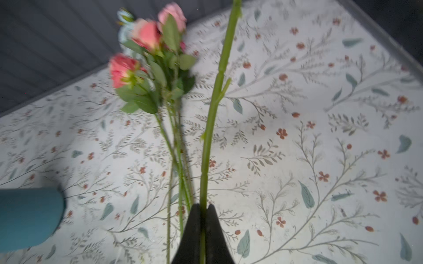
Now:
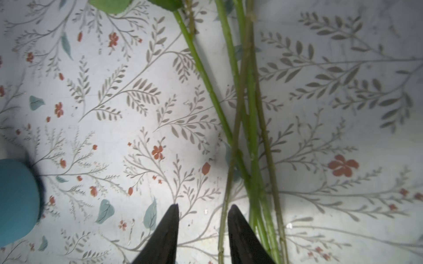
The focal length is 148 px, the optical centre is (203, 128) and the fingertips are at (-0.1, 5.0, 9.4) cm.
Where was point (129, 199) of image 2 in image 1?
[124, 199]
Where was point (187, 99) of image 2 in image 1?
[157, 144]
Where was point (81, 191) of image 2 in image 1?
[94, 201]
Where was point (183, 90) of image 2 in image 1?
[156, 141]
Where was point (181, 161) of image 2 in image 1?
[153, 172]
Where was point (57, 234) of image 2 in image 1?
[67, 239]
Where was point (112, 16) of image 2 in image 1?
[128, 114]
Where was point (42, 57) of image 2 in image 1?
[87, 131]
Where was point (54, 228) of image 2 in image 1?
[66, 234]
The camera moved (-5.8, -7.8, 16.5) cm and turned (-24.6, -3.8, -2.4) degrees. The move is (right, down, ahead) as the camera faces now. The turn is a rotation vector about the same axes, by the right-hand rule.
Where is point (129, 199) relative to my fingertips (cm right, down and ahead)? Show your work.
In image 1: (124, 199)
Lens distortion: small
Corrected for the turn = (124, 199) rotated by (24.6, 3.8, 2.4) degrees = (142, 127)
Disparity in y = 127 - 199 = -72 px
Pixels from centre = 127 - 128 = -1 px
Depth = (focal length · move down - pixels from centre · move ahead) / disparity = (148 · (-7.8) - (-1) · 16.5) / (-72) = (-1154.4 - (-16.5)) / (-72) = -1137.9 / (-72) = 15.8 cm
Right of the camera ≈ -7.8 cm
Down from the camera ≈ 7.1 cm
Offset = (right, down, depth) - fingertips = (-7.8, 7.1, 15.8) - (-0.1, 5.0, 9.4) = (-7.7, 2.1, 6.4) cm
Is that point where the fingertips would close? no
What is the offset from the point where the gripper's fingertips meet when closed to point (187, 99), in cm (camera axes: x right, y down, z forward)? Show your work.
In image 1: (157, 144)
Lens distortion: small, but non-square pixels can throw off triangulation
Depth ≈ 12.6 cm
Right of the camera ≈ -1.4 cm
Down from the camera ≈ -2.3 cm
Offset = (right, down, depth) - fingertips = (-1.4, -2.3, 12.6) - (-0.1, 5.0, 9.4) = (-1.3, -7.3, 3.2) cm
Is that point where the fingertips would close? no
